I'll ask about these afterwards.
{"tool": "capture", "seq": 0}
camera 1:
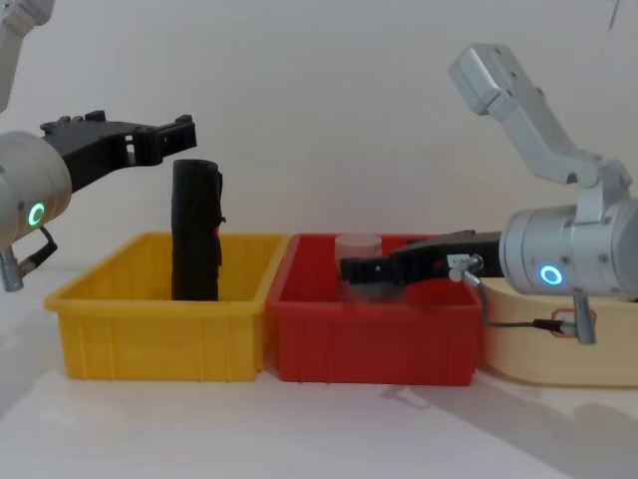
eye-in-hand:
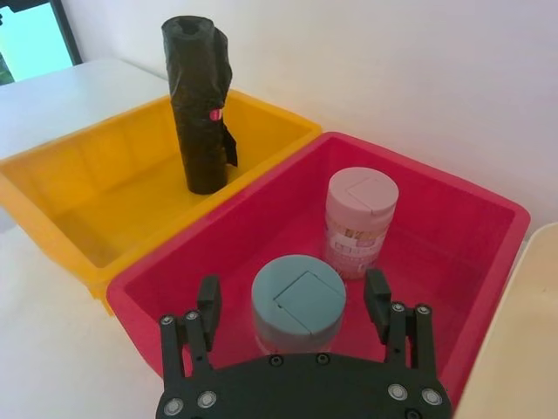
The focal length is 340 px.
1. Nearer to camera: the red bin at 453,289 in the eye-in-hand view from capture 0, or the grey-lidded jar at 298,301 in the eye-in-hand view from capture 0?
the grey-lidded jar
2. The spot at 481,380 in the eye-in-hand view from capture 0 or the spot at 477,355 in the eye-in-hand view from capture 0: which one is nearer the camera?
the spot at 477,355 in the eye-in-hand view from capture 0
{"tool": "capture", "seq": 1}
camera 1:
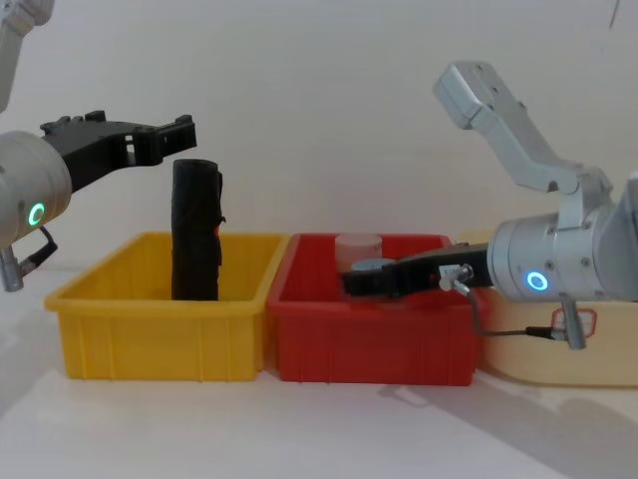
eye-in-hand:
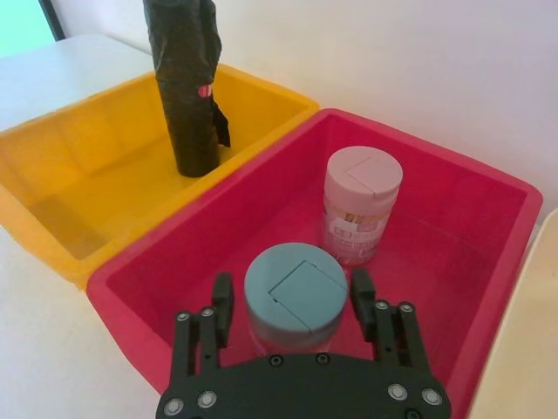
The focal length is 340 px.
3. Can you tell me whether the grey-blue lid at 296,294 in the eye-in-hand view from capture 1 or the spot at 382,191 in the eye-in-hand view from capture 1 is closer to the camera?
the grey-blue lid at 296,294 in the eye-in-hand view from capture 1
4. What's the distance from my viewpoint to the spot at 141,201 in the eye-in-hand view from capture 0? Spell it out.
thirty-four centimetres
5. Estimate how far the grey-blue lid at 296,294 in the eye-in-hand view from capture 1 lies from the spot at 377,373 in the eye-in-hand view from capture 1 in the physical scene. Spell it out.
six centimetres
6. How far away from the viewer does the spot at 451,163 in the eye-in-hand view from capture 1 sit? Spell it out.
twenty-five centimetres
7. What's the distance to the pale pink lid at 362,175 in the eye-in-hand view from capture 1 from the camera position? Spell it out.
twenty-two centimetres
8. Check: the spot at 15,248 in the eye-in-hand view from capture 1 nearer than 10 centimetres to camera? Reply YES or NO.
NO
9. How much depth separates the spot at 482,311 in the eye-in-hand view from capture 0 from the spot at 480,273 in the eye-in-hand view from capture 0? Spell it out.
nine centimetres
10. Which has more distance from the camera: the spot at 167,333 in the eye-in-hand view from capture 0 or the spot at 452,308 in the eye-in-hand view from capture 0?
the spot at 452,308 in the eye-in-hand view from capture 0
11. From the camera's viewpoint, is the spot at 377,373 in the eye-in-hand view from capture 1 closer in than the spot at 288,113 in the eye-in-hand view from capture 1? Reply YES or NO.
YES
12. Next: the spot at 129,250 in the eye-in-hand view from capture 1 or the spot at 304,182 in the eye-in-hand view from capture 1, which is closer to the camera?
the spot at 129,250 in the eye-in-hand view from capture 1
